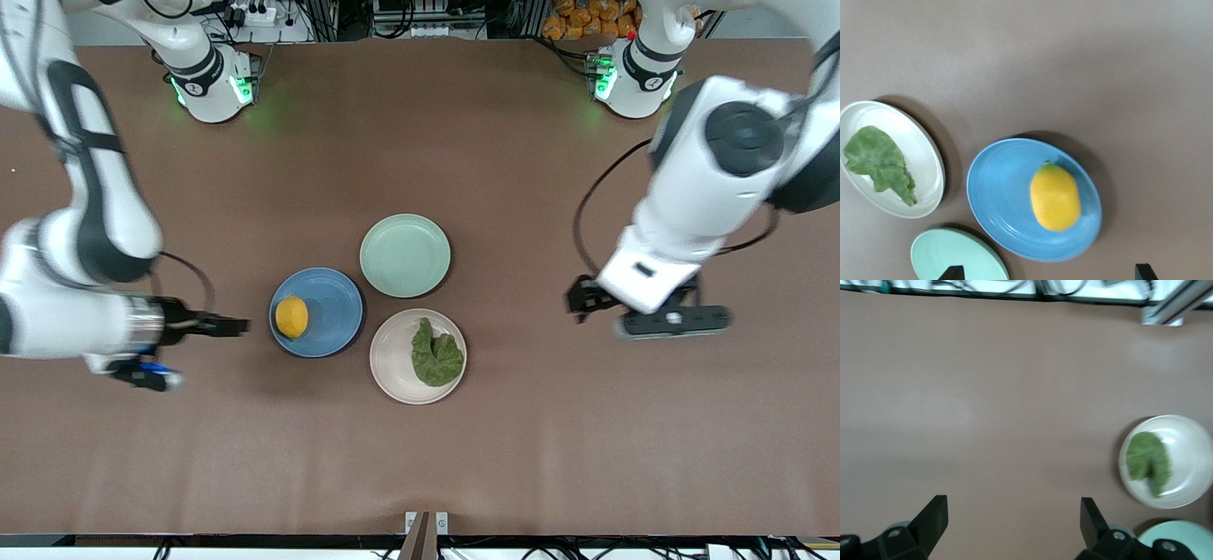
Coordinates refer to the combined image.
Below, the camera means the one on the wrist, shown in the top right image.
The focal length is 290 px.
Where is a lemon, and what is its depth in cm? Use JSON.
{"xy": [1054, 196], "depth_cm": 33.5}
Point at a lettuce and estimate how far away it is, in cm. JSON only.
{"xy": [877, 162], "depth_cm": 45.6}
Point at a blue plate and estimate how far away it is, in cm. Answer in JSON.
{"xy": [1000, 199], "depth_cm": 43.3}
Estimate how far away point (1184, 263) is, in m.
0.402
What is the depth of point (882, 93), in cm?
42.5
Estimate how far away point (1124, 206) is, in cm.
39.1
